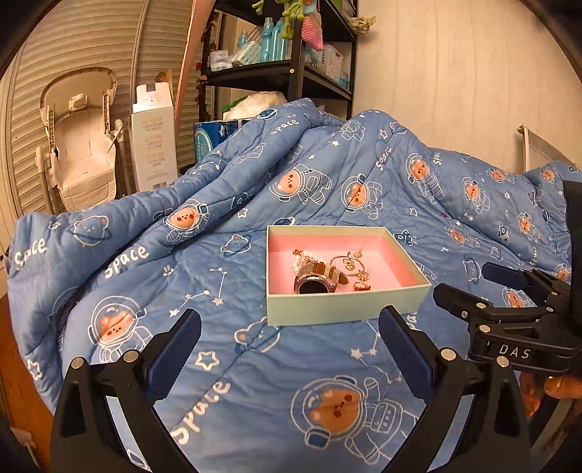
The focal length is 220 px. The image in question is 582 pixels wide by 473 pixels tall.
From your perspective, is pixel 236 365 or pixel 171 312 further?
pixel 171 312

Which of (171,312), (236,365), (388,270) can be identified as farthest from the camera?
(388,270)

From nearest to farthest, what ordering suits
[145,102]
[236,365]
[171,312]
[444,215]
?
[236,365] → [171,312] → [145,102] → [444,215]

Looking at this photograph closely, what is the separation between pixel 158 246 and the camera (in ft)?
0.915

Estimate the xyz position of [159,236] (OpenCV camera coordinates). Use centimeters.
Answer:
(-18.9, -1.3, 28.3)

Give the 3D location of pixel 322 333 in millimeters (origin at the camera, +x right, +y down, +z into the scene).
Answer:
(36, 97, 232)

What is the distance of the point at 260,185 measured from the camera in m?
0.428

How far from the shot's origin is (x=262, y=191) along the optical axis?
41.7cm

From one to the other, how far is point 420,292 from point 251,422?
232 millimetres

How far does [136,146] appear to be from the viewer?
0.420 m

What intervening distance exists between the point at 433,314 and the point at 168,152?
663mm

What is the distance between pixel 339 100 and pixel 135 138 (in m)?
1.273

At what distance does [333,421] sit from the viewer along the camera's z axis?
0.142 m

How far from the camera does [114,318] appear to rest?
0.602ft

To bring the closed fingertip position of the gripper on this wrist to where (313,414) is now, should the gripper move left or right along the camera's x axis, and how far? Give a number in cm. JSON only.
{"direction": "right", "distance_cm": 2.0}

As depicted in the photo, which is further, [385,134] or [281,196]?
[385,134]

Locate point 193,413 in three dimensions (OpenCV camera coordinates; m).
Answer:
(-0.080, 0.138, 0.131)

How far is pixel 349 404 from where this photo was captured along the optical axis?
157mm

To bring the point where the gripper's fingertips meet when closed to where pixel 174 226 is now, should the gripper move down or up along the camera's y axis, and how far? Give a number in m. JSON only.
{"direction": "up", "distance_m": 0.062}

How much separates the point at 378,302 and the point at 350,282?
0.077m

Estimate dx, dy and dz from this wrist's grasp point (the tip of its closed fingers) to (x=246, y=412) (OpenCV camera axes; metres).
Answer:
(-0.036, 0.104, 0.013)

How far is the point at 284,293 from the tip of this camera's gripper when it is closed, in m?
0.155

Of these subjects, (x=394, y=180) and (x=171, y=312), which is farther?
(x=394, y=180)

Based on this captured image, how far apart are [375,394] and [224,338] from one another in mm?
161

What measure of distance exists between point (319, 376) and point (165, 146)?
59.5cm

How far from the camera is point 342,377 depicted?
0.182 metres

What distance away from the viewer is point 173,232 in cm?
30.0
